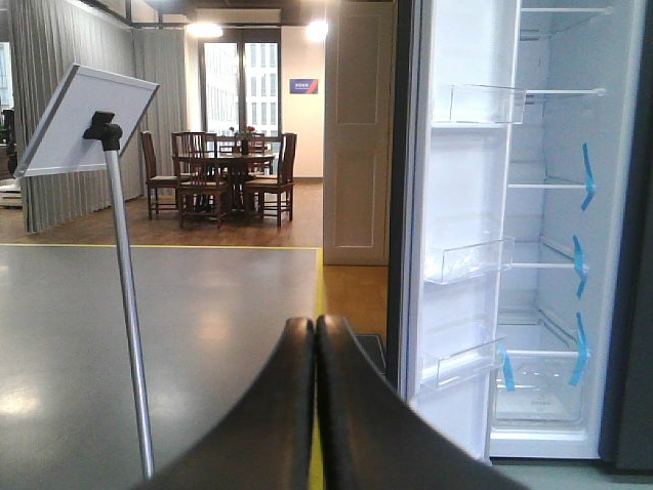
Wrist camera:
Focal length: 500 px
Estimate how far from the lens pixel (124, 414) is. Tell me briefly.
Answer:
1.99 m.
Compare pixel (481, 303) with pixel (555, 175): which one is closer to the camera? Tell me briefly.
Answer:
pixel (481, 303)
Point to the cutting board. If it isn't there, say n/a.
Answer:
n/a
I'd like the distance from the camera to the tilted board. Tell me briefly. If it isn't there, say n/a.
Answer:
Close to 0.92 m.
